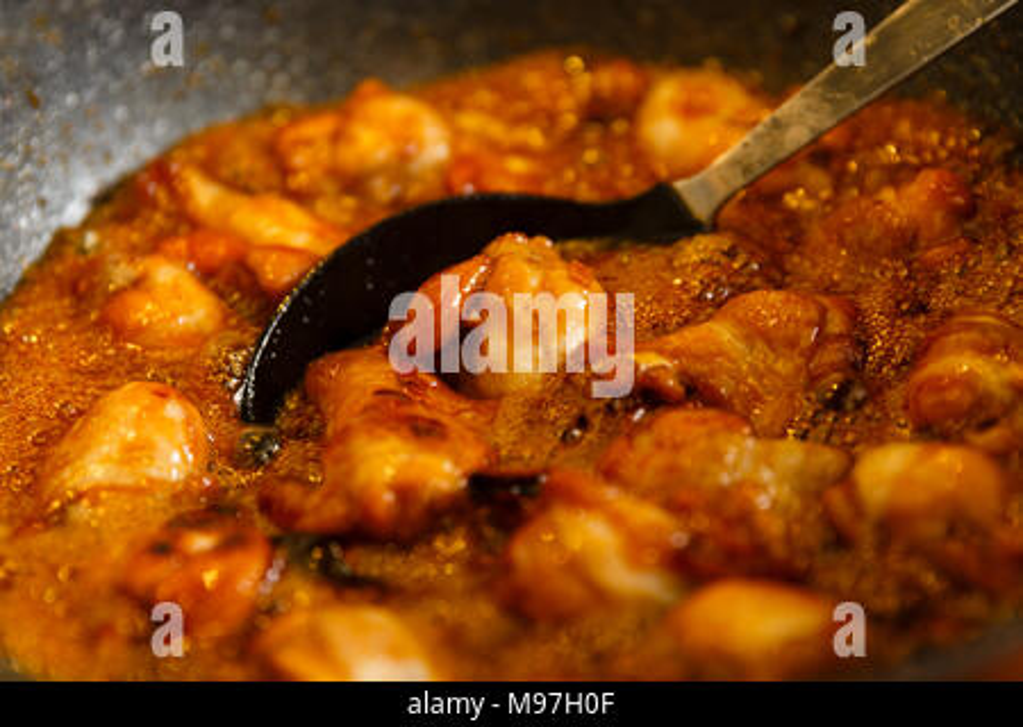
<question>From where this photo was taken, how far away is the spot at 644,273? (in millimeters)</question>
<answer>Somewhere near 574 mm.</answer>
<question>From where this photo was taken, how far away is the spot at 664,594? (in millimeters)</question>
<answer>Somewhere near 447 mm.</answer>
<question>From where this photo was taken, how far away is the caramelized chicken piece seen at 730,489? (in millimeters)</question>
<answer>Somewhere near 455 mm.</answer>
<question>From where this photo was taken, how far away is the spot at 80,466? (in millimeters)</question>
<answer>Somewhere near 491 mm.</answer>
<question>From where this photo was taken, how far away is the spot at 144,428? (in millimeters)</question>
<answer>Somewhere near 499 mm.</answer>
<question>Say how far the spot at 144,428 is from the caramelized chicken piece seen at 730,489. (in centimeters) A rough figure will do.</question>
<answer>Straight line: 18 cm.</answer>
